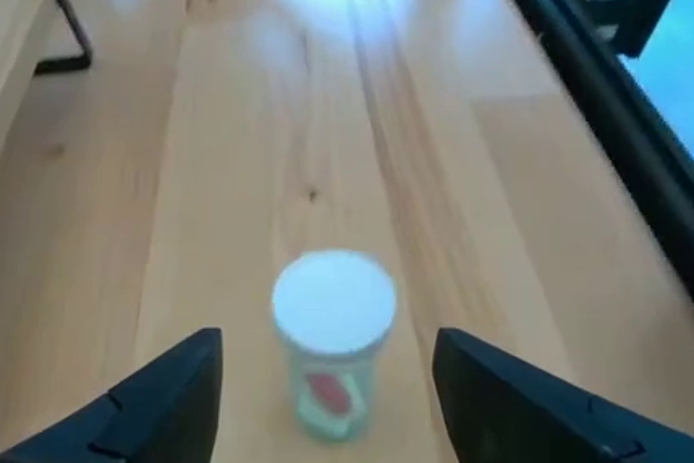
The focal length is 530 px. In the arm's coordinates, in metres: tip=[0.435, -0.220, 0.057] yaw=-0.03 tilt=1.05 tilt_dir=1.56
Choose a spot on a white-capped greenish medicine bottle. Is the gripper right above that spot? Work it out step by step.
White-capped greenish medicine bottle: pixel (334, 297)
Going straight down, the gripper lands at: (328, 353)
Offset right in the picture ≈ 0.002 m
Offset up in the picture ≈ 0.012 m
Picture right, in the arm's axes = (cos(yaw), sin(yaw)) = (cos(-0.03), sin(-0.03)) = (1.000, -0.030)
Picture up, in the arm's axes = (-sin(yaw), cos(yaw)) = (0.030, 1.000)
Move = offset right * picture right + offset up * picture up = 0.002 * (1.000, -0.030) + 0.012 * (0.030, 1.000) = (0.002, 0.012) m
Goal = tip + move = (0.435, -0.220) + (0.002, 0.012) = (0.437, -0.208) m
Distance to move = sqrt(0.002^2 + 0.012^2) = 0.012 m
Lined up (within 0.02 m)? 0.012 < 0.02, so yes
